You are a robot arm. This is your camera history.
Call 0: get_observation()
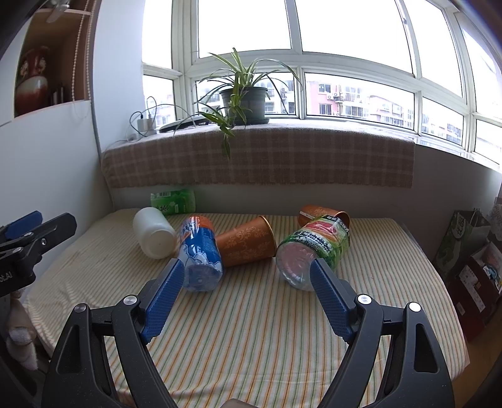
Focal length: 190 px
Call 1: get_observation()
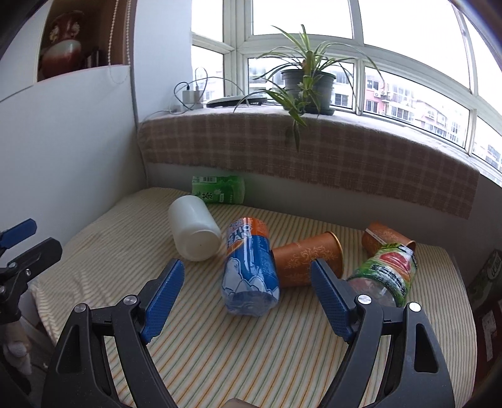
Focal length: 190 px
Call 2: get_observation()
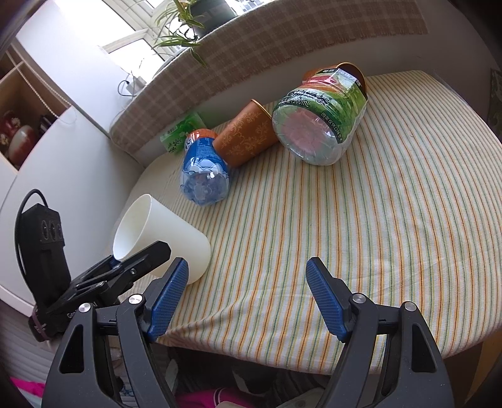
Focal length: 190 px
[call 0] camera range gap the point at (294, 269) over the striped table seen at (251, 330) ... 4.4 cm
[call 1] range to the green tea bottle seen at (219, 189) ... 40.0 cm
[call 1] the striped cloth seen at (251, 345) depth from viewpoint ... 17.5 cm
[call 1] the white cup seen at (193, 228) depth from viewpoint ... 25.1 cm
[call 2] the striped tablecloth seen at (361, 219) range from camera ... 14.6 cm
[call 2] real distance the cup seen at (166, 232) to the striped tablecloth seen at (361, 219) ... 17.3 cm
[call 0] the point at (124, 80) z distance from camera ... 51.6 cm
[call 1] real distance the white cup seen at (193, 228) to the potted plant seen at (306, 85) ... 30.6 cm
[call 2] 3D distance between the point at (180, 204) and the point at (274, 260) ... 20.4 cm
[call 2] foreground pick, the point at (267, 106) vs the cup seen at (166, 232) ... the cup seen at (166, 232)
